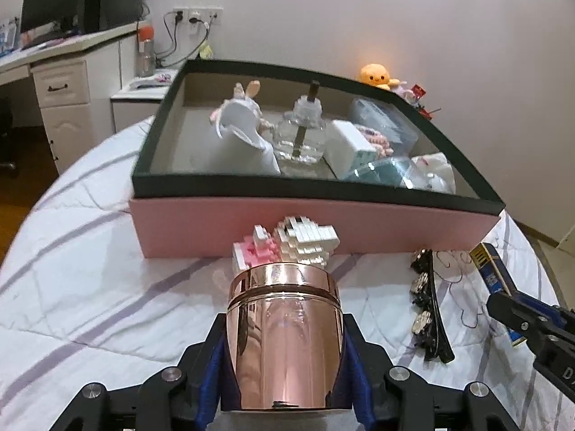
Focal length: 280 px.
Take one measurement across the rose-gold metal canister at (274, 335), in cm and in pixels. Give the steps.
Real span ≈ 3.9 cm
Edges: (228, 336), (342, 335)
Span in the image = sqrt((342 - 228)^2 + (336 - 335)^2) = 114 px
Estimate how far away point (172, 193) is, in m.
0.12
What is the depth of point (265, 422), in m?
0.11
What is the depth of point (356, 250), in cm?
18.6
